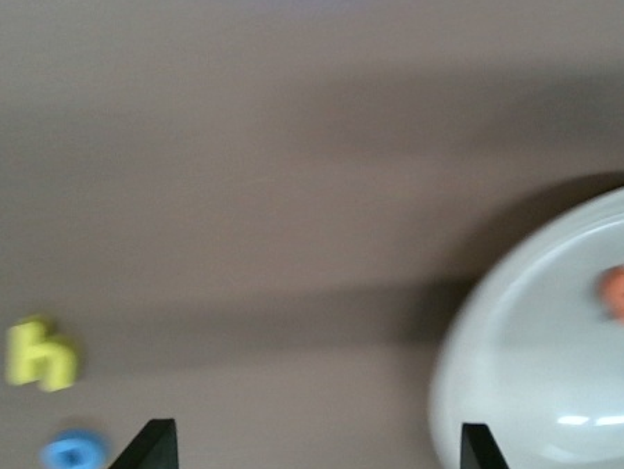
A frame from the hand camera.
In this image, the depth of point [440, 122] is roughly 0.21 m.
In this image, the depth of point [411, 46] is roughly 0.20 m.
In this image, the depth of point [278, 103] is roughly 0.21 m.
